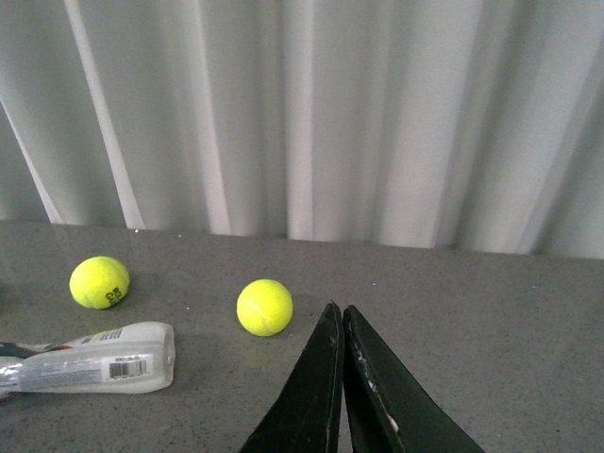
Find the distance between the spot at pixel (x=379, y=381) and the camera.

About 70 mm.

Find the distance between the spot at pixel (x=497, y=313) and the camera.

About 504 mm.

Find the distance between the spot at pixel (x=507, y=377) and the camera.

About 416 mm.

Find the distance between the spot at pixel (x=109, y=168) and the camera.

About 627 mm.

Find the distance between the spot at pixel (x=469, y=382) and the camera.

About 409 mm.

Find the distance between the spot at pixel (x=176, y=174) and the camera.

About 640 mm.

